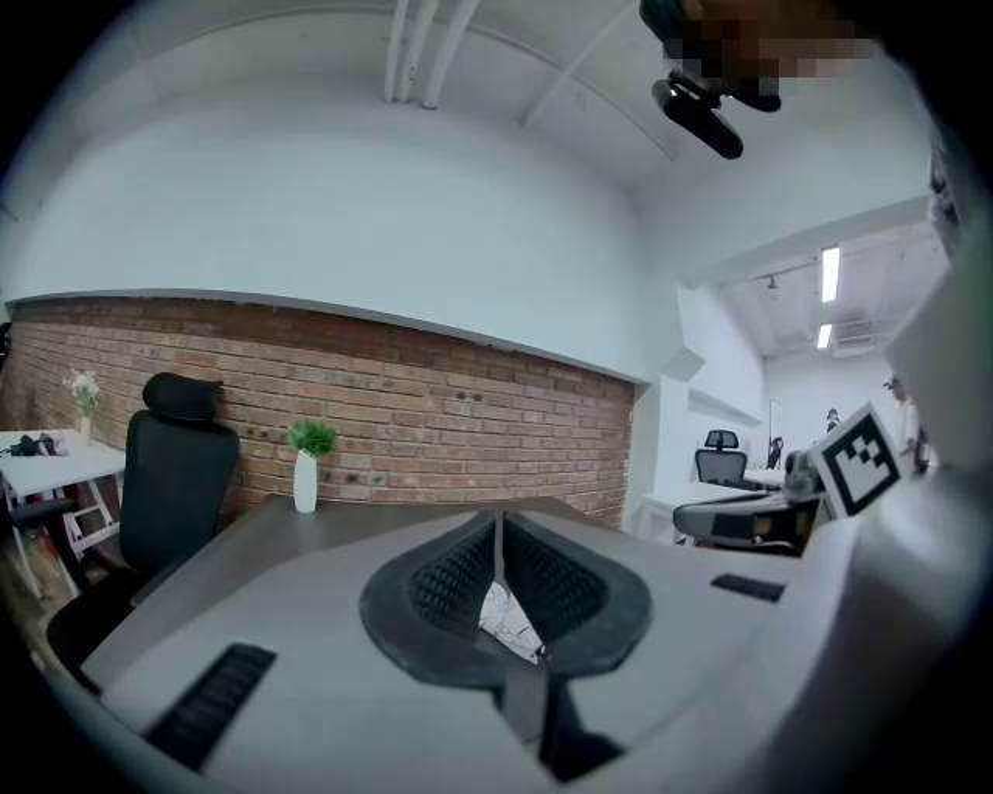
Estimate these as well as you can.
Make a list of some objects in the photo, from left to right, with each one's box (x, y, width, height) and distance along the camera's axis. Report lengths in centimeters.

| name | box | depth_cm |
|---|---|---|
| green potted plant | [287, 420, 50, 93] | 60.8 |
| white vase | [293, 451, 24, 62] | 59.2 |
| white table | [638, 482, 118, 61] | 103.6 |

